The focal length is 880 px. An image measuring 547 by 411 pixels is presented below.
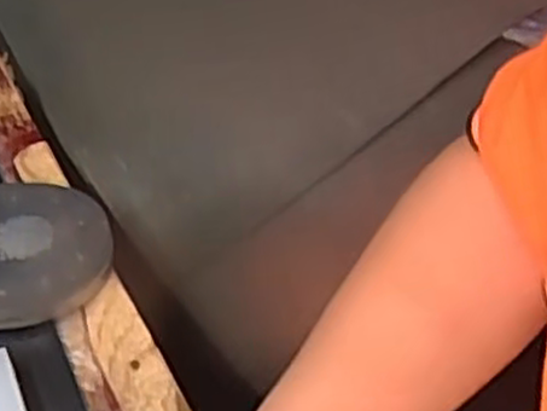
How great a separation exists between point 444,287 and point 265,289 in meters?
0.351

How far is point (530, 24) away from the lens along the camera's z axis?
0.805 metres

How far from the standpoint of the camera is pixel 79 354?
0.521m

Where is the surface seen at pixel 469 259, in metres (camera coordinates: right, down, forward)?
(0.085, 0.023, 0.405)

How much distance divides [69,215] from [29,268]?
0.142 ft

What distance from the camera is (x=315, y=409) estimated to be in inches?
14.27

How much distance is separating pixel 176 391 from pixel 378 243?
0.154 m

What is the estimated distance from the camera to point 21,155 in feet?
1.976

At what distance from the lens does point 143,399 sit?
49.2 centimetres

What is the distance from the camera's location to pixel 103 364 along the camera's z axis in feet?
1.698

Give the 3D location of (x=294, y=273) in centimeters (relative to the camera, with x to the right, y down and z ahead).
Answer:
(1.5, 5.6, 74.6)

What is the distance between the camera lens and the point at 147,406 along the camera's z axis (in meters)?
0.489

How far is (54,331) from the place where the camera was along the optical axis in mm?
527

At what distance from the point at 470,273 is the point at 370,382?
0.224 feet

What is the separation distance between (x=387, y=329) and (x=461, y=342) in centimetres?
3.4

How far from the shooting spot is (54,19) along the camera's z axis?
0.953 metres

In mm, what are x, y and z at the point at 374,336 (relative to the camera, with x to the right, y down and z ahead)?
(42, 56, 391)

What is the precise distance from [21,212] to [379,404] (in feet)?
0.890
